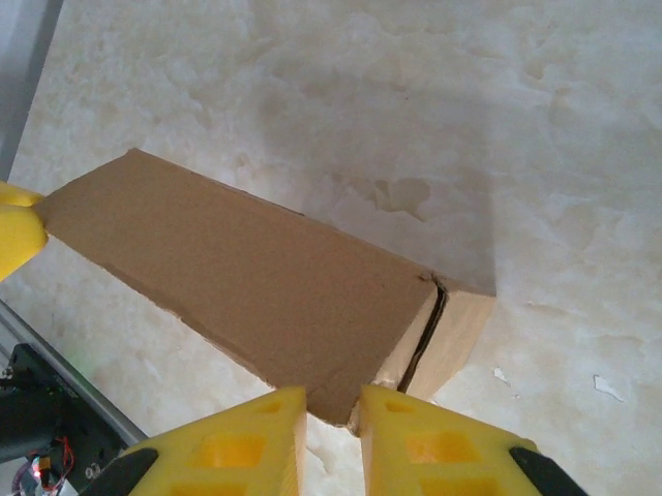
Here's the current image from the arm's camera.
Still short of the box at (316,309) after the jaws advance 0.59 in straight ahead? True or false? True
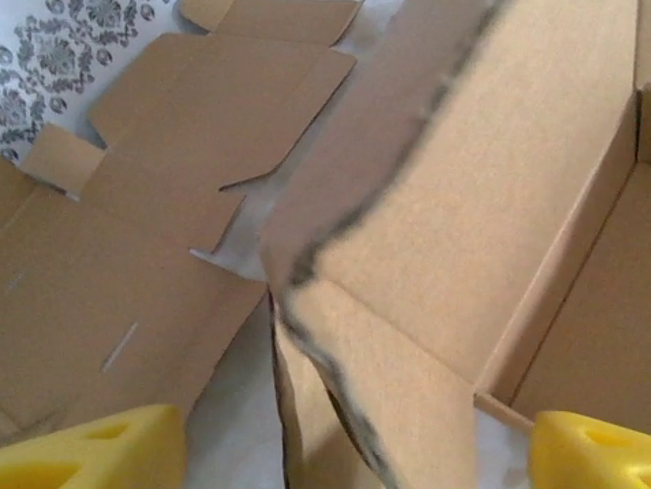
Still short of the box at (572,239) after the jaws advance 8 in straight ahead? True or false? False
